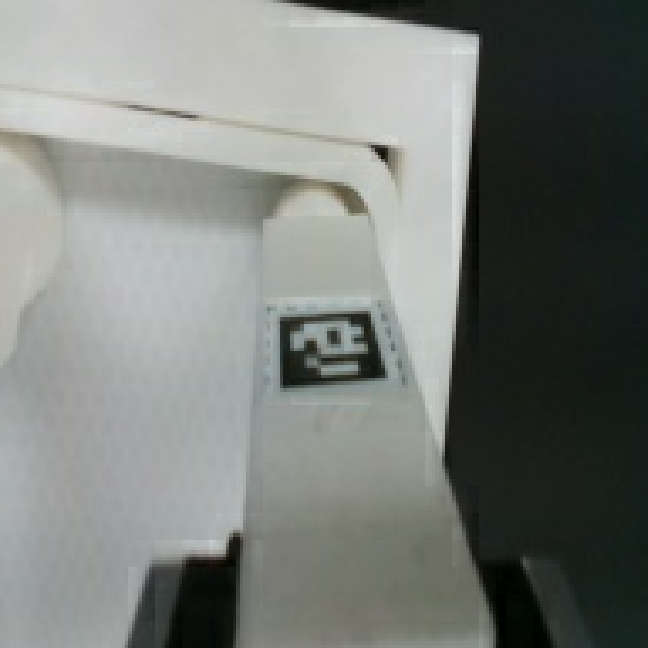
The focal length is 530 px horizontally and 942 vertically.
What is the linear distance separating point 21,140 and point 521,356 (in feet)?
0.589

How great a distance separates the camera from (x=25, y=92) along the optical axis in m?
0.159

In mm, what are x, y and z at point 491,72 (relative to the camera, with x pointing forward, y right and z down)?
(189, 59, -50)

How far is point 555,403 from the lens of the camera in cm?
21.0

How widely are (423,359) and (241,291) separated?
2.66 inches

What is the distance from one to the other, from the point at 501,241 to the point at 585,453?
2.45 inches

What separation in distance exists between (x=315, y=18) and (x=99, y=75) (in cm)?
6.5

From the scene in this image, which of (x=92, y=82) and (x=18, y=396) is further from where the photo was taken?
(x=18, y=396)

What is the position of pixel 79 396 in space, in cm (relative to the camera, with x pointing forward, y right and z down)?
(19.7, -9.0, 1.5)

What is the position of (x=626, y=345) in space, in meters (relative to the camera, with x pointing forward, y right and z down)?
(0.208, 0.117, 0.005)

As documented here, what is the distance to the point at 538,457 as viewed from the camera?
0.213 meters

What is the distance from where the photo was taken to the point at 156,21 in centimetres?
15.6

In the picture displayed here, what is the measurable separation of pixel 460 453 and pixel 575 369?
48mm

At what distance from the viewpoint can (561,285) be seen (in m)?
0.203

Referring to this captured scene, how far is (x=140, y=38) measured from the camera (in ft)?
0.514

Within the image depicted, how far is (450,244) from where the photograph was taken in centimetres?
16.9

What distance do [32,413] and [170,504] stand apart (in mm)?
53

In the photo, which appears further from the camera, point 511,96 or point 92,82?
point 511,96

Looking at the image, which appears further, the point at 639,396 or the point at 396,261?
the point at 639,396

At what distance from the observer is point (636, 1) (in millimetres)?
189

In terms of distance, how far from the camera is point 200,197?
18.9 centimetres

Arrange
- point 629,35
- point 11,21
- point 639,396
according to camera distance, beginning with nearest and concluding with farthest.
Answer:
1. point 11,21
2. point 629,35
3. point 639,396

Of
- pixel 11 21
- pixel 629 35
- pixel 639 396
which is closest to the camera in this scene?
pixel 11 21
